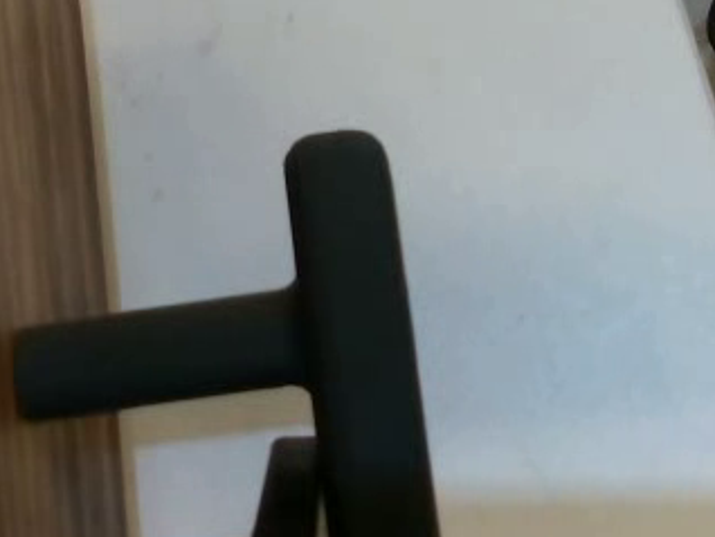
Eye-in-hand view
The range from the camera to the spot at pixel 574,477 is 0.25 meters.
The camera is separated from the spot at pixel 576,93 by 0.26 meters.
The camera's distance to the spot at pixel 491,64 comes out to 0.26 meters.
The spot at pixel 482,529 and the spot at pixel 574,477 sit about 0.02 meters from each other.
